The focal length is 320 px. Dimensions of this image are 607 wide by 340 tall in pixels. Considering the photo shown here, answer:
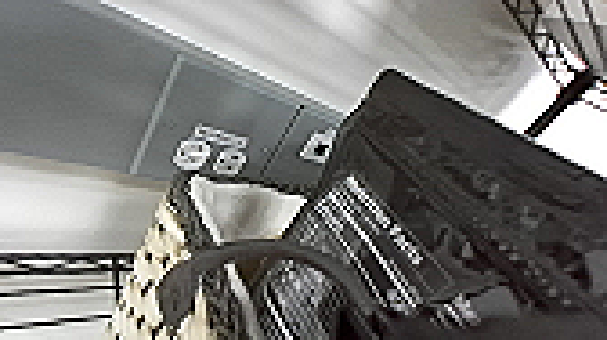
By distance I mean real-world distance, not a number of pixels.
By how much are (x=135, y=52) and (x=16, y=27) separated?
0.067m

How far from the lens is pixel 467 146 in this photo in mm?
163

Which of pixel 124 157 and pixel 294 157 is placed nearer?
pixel 124 157

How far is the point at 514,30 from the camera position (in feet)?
1.527

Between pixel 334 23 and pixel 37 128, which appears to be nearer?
pixel 37 128

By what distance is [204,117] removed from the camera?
11.49 inches

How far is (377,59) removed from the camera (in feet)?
1.320

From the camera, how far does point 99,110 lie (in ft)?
0.820

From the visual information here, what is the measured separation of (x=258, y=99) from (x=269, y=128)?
1.41 inches

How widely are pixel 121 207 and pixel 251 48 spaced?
21.5cm

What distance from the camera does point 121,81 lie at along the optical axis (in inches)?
9.60

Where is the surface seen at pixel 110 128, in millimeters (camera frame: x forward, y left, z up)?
(261, 153, 41)

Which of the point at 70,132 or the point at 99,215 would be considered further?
the point at 99,215

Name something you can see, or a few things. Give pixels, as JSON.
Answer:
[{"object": "black package", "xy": [435, 200]}]

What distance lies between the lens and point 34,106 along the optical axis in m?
0.230

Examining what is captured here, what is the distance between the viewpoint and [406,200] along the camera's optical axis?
0.547 feet

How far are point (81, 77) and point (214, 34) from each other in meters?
0.119

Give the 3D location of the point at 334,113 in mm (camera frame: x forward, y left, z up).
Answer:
(377, -41, 76)
